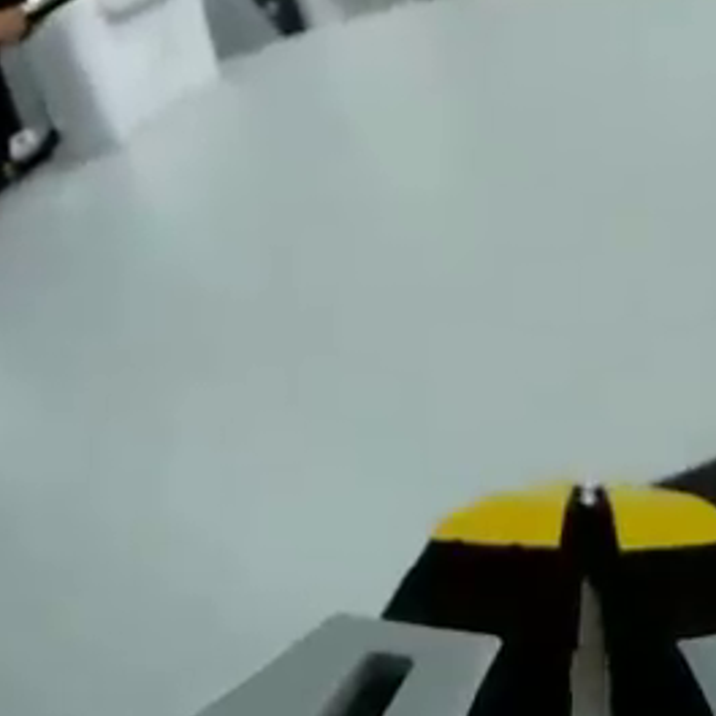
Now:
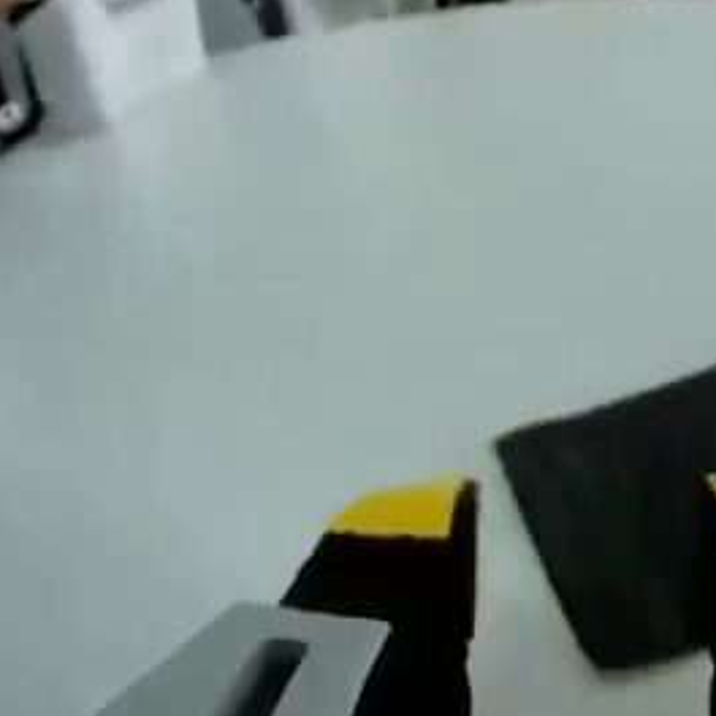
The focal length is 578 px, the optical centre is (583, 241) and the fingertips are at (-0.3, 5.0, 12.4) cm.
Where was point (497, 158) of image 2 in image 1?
[529, 134]
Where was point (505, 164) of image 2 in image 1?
[539, 140]
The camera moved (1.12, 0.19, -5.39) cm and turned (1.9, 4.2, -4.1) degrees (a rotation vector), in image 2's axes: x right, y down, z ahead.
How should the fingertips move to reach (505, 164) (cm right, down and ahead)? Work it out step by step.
Same point in image 1: (539, 140)
Lens distortion: small
With the camera's turn undone = (539, 140) rotated by (-1.9, -4.2, 4.1) degrees = (503, 155)
Parallax in y = 155 − 164 = -9 px, too small to triangulate
Depth by eye ≈ 35.3 cm
Right of the camera = (x − centre x) × depth / focal length = (505 − 583) × 35.3 / 578 = -4.8 cm
Down from the camera = (y − centre y) × depth / focal length = (164 − 241) × 35.3 / 578 = -4.7 cm
From the fingertips = (right, down, depth) − fingertips = (-4.8, -4.7, 35.3) − (-0.3, 5.0, 12.4) = (-4.5, -9.7, 22.9) cm
Between the fingers? no
